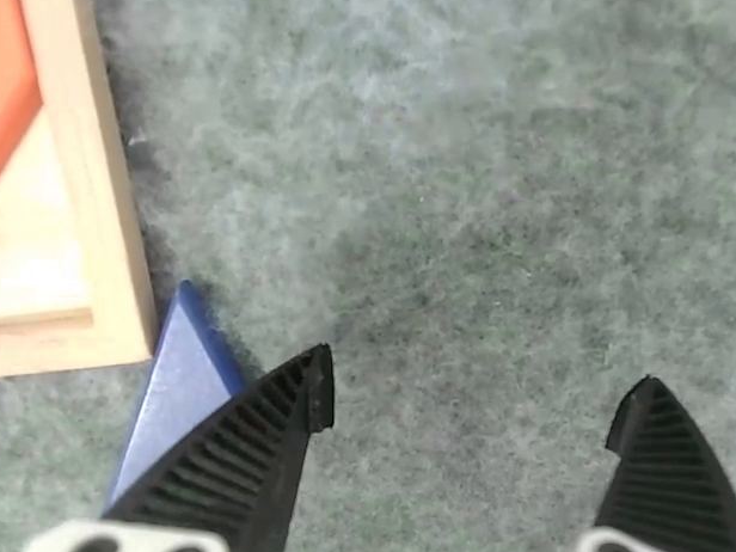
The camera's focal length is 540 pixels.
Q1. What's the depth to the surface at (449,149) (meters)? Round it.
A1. The surface at (449,149) sits about 0.12 meters away.

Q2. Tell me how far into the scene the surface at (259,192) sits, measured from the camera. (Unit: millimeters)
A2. Approximately 123 millimeters.

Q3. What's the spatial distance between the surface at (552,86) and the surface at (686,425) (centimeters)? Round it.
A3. Straight line: 7 centimeters.

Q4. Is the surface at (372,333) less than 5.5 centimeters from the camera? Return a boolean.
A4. False

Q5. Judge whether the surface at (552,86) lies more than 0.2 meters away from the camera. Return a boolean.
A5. False

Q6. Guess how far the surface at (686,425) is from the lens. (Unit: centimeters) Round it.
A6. I'd estimate 10 centimeters.

